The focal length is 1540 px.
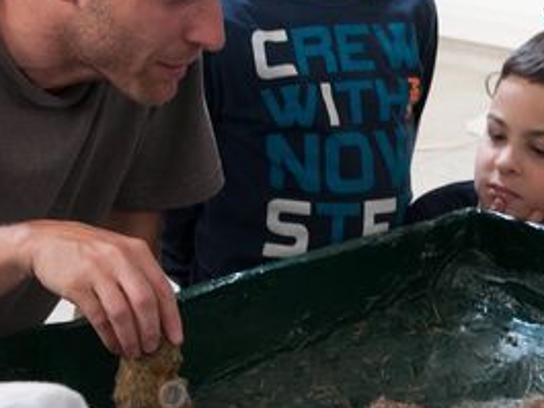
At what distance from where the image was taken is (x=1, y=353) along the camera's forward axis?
5.52 feet

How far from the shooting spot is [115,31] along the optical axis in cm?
171

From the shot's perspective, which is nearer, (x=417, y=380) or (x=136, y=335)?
(x=136, y=335)

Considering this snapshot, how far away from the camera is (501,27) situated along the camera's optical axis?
5645mm

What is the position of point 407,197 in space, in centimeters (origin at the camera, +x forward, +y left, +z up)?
(230, -20, 1)

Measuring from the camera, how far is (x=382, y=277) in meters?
2.04

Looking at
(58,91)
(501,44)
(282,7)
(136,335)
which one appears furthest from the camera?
(501,44)

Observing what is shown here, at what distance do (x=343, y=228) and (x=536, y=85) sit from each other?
37cm

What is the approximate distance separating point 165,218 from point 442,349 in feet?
1.65

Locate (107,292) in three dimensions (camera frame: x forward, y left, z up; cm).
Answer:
(152, 16, -9)

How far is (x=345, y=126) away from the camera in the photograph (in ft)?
7.24

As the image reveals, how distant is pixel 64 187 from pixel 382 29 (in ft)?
1.95

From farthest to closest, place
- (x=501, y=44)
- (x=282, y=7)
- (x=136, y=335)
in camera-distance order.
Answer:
(x=501, y=44) > (x=282, y=7) > (x=136, y=335)

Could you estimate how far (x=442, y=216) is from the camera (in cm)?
211

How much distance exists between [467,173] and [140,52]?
2.85 metres

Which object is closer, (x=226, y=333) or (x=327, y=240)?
(x=226, y=333)

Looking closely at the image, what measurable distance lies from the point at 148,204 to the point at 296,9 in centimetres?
39

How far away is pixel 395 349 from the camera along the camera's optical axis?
1986 millimetres

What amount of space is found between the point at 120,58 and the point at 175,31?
7 centimetres

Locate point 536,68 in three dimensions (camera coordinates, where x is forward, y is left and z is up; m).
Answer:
(2.31, -0.40, 0.20)

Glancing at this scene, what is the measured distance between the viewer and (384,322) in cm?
203

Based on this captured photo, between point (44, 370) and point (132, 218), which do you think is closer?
point (44, 370)

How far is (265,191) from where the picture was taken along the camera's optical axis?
2.21m
